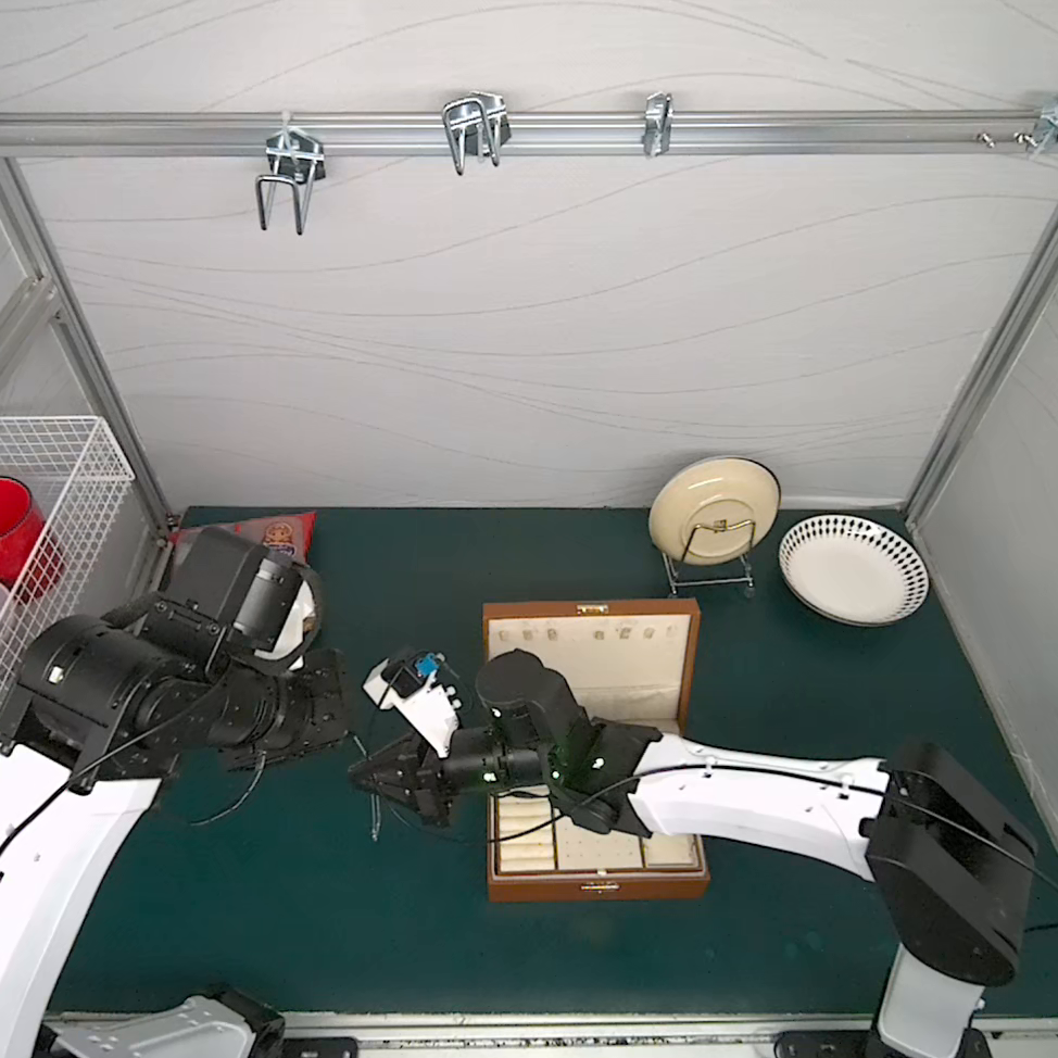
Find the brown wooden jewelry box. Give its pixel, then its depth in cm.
(649, 656), 88.9 cm
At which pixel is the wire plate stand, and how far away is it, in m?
(716, 554), 1.084 m
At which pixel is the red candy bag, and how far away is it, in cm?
(291, 534), 114.2 cm
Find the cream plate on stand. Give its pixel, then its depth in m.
(718, 511), 1.032 m
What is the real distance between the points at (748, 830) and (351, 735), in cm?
28.0
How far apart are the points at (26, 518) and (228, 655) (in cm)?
35.2
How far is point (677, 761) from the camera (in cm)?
58.6
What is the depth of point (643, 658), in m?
0.890
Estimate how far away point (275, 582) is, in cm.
46.7
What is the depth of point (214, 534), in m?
0.455
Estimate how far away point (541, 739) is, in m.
0.629
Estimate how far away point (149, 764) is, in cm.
39.2
